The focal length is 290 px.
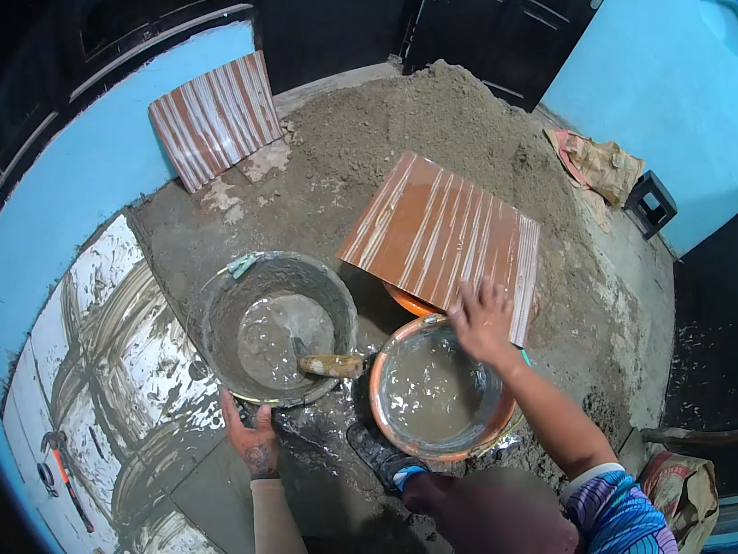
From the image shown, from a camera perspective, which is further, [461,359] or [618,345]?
[618,345]

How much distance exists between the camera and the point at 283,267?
548 millimetres

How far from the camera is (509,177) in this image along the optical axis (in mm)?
850

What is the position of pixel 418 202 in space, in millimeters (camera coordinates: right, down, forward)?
(104, -159, 585)

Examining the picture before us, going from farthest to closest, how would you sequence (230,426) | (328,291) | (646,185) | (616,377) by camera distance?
1. (646,185)
2. (616,377)
3. (328,291)
4. (230,426)

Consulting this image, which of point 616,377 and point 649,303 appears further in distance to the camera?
point 649,303

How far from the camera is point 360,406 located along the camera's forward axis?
1.963ft

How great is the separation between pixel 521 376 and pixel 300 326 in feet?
1.45

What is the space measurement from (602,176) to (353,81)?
1.36 metres

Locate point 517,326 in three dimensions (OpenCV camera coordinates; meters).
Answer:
(0.290, 0.097, 0.500)

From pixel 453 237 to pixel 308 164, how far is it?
0.59m

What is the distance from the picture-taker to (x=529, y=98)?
50.53 inches

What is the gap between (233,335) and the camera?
0.54 meters

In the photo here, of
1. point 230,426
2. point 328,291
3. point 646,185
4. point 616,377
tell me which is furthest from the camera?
point 646,185

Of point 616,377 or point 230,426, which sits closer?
point 230,426

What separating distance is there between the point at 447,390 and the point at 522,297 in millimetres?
249

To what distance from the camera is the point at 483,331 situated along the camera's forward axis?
43.5 cm

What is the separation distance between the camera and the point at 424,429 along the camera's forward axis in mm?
502

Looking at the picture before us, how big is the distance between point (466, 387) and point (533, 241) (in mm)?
380

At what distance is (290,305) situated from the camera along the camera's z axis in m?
0.61

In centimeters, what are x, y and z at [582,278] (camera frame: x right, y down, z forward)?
(79.7, 0.3, 85.0)

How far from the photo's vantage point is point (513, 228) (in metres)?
0.61

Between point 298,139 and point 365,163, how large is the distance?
0.29 meters
